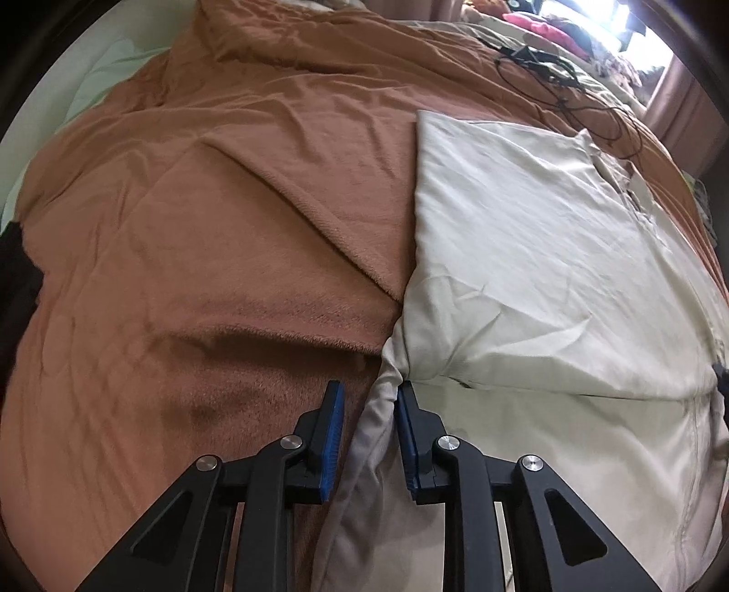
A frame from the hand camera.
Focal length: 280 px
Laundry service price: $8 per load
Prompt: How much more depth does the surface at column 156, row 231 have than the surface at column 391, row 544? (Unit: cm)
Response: 8.2

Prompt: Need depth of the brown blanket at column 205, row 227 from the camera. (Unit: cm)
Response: 17.2

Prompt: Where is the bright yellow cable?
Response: The cable near the top right is black, not bright yellow.

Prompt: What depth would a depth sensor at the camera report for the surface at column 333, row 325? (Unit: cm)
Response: 14.3

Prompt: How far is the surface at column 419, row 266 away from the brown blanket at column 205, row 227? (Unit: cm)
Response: 15.0

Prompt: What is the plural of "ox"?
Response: Oxen

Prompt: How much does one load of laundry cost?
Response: One load of laundry costs $8.

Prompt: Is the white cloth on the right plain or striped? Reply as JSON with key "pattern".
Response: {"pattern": "plain"}

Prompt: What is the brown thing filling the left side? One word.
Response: Blanket

